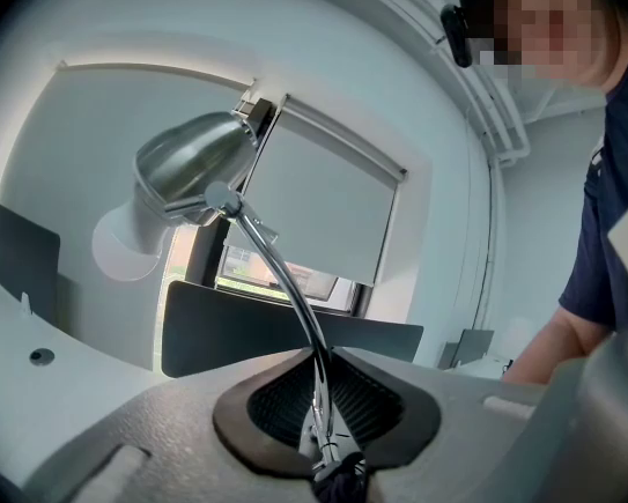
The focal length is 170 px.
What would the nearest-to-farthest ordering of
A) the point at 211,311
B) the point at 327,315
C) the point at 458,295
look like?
the point at 211,311 < the point at 327,315 < the point at 458,295

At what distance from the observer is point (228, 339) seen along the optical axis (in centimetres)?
33.0

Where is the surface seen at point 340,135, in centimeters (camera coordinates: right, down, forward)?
(11.3, -52.9, 71.6)

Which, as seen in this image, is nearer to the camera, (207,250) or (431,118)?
(207,250)

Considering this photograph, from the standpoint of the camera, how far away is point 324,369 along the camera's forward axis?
0.309 feet

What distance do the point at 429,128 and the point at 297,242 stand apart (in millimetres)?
976

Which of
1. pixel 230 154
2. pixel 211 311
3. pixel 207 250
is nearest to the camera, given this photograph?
pixel 230 154

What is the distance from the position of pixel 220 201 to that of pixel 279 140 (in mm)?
738

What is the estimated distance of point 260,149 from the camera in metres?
0.637

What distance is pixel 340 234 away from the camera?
0.762 m

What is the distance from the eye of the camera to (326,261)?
0.741m

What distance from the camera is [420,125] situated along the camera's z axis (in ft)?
2.404

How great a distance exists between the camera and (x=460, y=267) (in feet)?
2.749

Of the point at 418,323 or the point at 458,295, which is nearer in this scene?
the point at 418,323

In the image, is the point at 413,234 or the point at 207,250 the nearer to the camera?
the point at 207,250

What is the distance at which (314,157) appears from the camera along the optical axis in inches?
27.95

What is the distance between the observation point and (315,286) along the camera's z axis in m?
1.041

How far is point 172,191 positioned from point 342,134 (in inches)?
33.07

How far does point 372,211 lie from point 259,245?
0.819 meters

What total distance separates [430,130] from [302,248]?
98.5cm

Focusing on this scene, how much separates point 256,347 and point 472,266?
1341 millimetres

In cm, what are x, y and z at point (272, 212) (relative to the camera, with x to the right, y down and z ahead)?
(-15.9, -15.1, 65.8)

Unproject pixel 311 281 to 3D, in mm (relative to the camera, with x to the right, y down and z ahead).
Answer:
(-15, 180, 1033)
